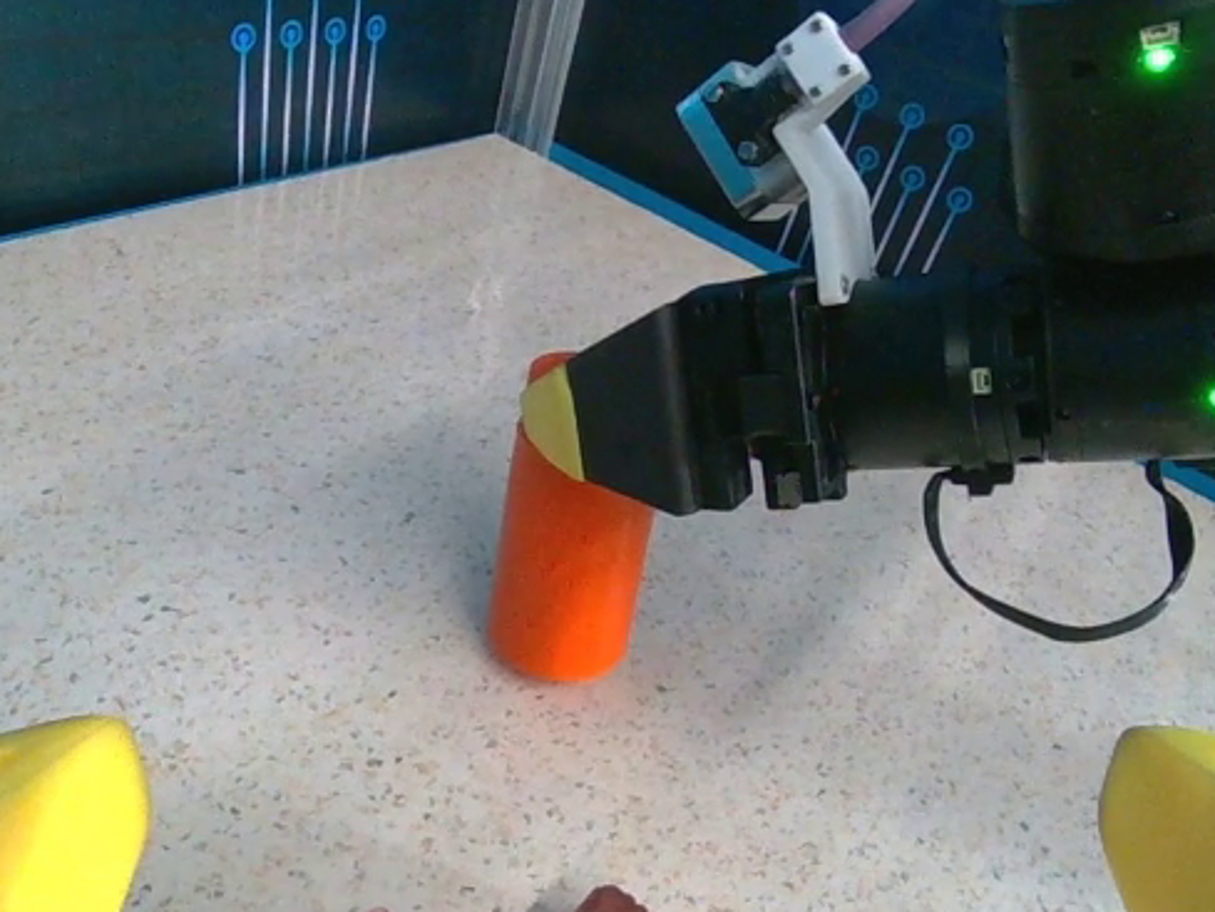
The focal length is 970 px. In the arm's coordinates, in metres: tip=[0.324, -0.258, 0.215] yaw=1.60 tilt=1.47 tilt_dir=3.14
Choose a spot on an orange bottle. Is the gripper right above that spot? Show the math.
Orange bottle: pixel (567, 560)
Spot straight below the gripper: below the picture
Gap right in the picture ≈ 0.016 m
Gap up in the picture ≈ 0.183 m
Picture right, in the arm's axes = (cos(yaw), sin(yaw)) = (cos(1.60), sin(1.60)) = (-0.029, 1.000)
Picture up, in the arm's axes = (-sin(yaw), cos(yaw)) = (-1.000, -0.029)
Move = gap right × picture right + gap up × picture up = 0.016 × (-0.029, 1.000) + 0.183 × (-1.000, -0.029) = (-0.183, 0.011) m
Target = tip + move = (0.324, -0.258) + (-0.183, 0.011) = (0.141, -0.247) m
Length of the move = √((-0.183)² + 0.011²) = 0.183 m
Lined up (within 0.02 m)? 0.183 ≥ 0.02, so no
